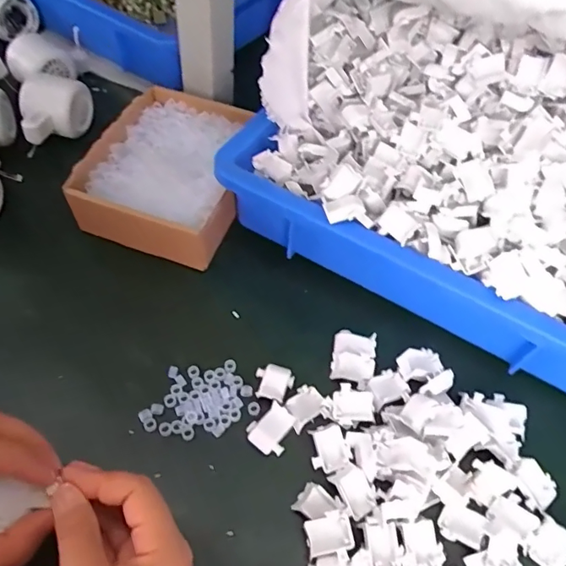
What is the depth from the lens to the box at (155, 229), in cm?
48.8
